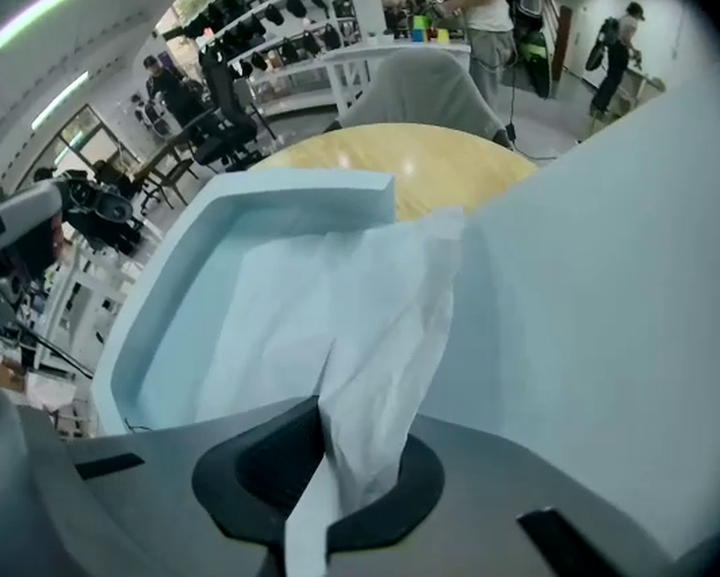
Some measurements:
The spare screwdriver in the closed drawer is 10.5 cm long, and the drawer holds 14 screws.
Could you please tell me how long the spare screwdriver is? The spare screwdriver is 10.5 cm long.
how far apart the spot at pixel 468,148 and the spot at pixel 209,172 292.0 cm
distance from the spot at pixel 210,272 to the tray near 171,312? 6.5 cm
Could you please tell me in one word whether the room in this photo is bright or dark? Bright
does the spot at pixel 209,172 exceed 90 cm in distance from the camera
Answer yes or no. Yes
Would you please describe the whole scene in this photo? A dark gripper holds a thin, white, tissue-like sheet over a light blue, tray-like object on a round wooden table. A grey chair stands on the far side of the table. Behind it is a busy workspace with people, desks, office chairs and shelves of dark objects.
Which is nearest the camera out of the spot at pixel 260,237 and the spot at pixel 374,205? The spot at pixel 374,205
